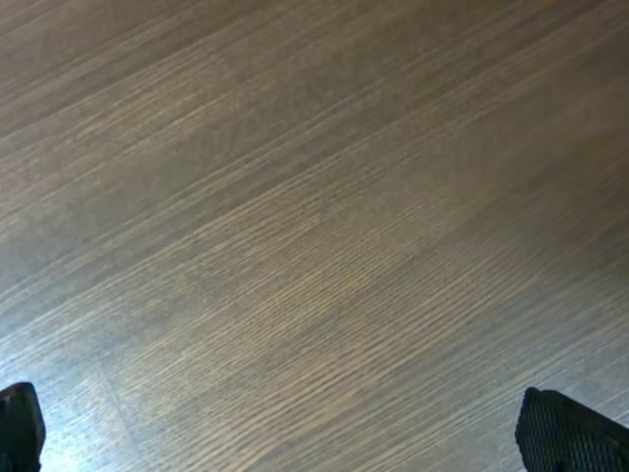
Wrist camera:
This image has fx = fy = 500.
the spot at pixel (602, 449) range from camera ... 7.4 cm
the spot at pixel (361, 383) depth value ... 30.0 cm
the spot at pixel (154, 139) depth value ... 32.5 cm
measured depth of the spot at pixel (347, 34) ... 33.5 cm
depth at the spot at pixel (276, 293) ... 30.9 cm
